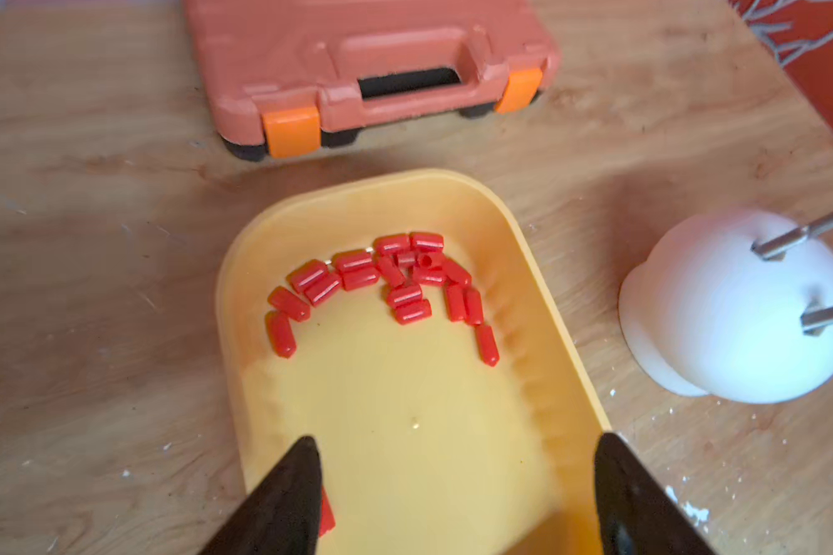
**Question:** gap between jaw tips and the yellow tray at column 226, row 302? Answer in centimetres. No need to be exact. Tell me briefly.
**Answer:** I estimate 15 cm.

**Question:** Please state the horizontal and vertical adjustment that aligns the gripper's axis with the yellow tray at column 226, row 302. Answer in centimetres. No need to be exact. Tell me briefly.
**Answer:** Move the gripper 11 cm left and 4 cm down.

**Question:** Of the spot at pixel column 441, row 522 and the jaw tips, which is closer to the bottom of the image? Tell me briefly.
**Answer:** The spot at pixel column 441, row 522 is nearer the bottom of the image than the jaw tips.

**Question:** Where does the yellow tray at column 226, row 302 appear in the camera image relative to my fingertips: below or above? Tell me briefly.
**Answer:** In the camera image, the yellow tray at column 226, row 302 is above the fingertips.

